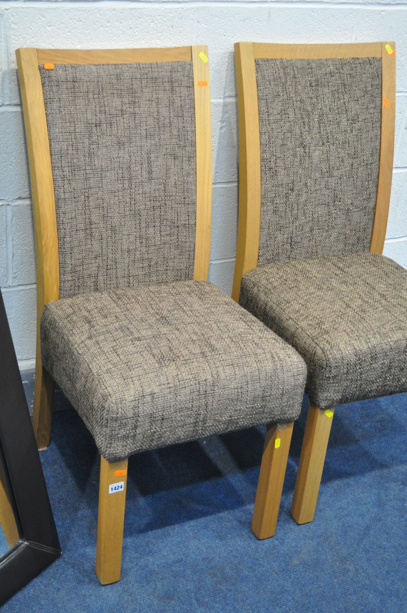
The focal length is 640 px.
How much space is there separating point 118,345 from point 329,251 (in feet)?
2.18

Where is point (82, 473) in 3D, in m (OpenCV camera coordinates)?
(-0.28, 0.38, 1.47)

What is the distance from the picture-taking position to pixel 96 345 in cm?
116

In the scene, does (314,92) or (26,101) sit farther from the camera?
(314,92)

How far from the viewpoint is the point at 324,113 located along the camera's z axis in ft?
4.85

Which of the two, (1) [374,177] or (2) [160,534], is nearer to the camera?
(2) [160,534]

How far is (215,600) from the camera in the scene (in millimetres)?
1210

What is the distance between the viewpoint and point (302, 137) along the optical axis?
1467 millimetres

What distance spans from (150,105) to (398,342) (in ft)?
2.27

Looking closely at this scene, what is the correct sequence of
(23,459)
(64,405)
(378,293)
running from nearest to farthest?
(23,459) < (378,293) < (64,405)

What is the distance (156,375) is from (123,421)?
10 cm

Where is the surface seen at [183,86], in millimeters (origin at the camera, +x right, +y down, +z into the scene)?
(-42, -459, 1344)

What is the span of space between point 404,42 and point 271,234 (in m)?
0.64

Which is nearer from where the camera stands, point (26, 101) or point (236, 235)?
point (26, 101)

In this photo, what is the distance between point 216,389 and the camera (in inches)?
44.2

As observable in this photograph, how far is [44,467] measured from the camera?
149 cm

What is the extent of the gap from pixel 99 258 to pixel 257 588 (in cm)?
73

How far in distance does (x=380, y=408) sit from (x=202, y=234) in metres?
0.75

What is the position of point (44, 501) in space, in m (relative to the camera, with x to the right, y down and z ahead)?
(-0.30, 0.36, 1.20)

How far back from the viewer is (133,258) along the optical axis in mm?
1376

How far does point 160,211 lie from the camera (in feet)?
4.50

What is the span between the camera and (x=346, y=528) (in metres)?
1.39

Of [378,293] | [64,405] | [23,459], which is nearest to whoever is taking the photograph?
[23,459]
